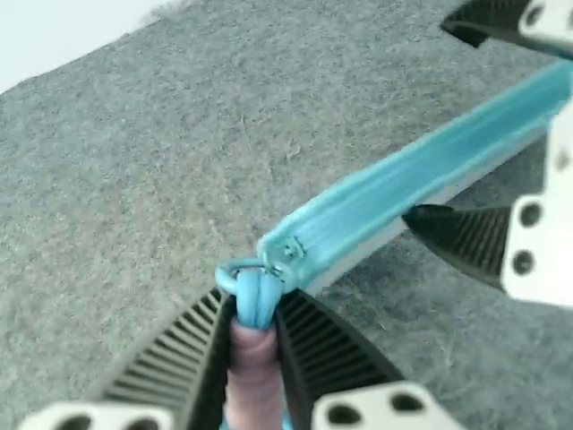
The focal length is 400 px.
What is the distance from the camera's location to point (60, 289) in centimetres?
29.4

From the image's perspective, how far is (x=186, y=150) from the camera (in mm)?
335

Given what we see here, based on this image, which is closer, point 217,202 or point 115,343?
point 115,343

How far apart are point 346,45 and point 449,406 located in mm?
291

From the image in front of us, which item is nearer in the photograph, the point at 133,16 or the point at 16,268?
the point at 16,268

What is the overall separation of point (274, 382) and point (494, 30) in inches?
4.91

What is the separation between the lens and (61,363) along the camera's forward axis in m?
0.267

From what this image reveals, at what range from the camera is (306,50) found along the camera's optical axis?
36.4 centimetres

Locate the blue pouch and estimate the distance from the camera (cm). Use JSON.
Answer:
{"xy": [403, 179], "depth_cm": 15.3}

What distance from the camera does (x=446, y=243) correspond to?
0.123m

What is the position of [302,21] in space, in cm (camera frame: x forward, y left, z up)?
(38.5, -1.7, 18.4)

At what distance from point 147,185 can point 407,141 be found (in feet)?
0.673

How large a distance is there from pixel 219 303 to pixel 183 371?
0.97 inches

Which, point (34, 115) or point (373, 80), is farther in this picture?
point (34, 115)

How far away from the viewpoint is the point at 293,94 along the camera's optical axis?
0.341 m

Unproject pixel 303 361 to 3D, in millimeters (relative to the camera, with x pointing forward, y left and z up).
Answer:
(88, -4, -32)

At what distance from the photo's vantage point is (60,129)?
14.85 inches

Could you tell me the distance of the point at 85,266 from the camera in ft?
0.983
